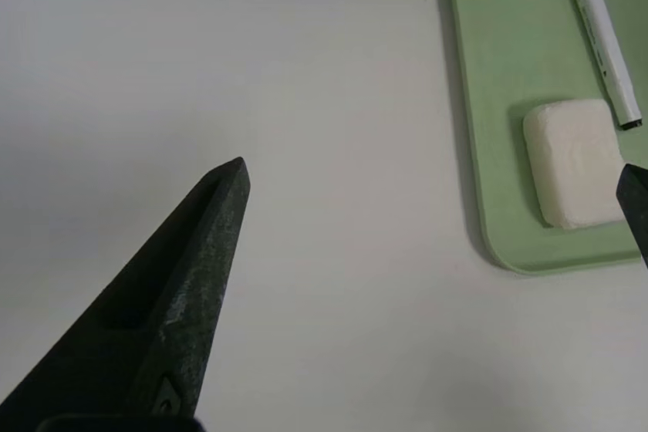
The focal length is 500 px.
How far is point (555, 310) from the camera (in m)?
0.341
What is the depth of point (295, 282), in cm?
29.9
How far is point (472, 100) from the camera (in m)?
0.346
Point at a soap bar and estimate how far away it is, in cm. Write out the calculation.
Position in the image: (570, 137)
Opposite edges: (564, 100), (589, 225)
Apparent size = √((589 − 564)² + (225 − 100)²) = 127 px
Actual size ≈ 8.5 cm
Distance = focal length × actual size ÷ apparent size = 500 × 8.5 ÷ 127 = 33.5 cm
